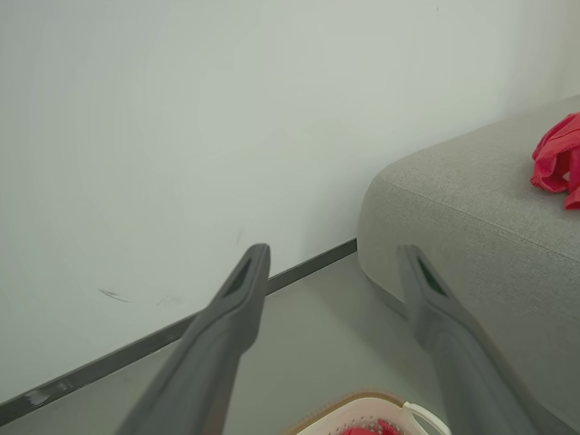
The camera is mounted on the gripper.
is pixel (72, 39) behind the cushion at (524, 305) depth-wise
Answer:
Yes
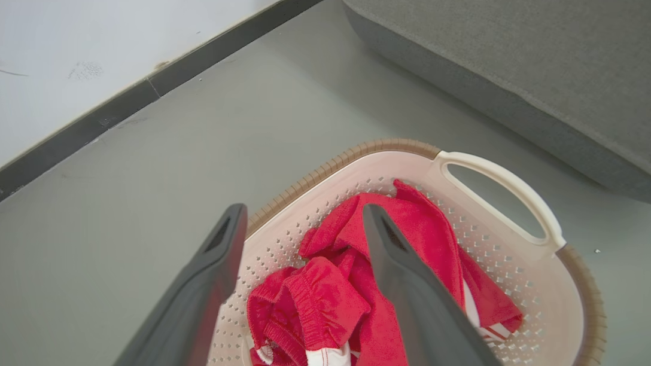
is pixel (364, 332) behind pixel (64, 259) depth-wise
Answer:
No
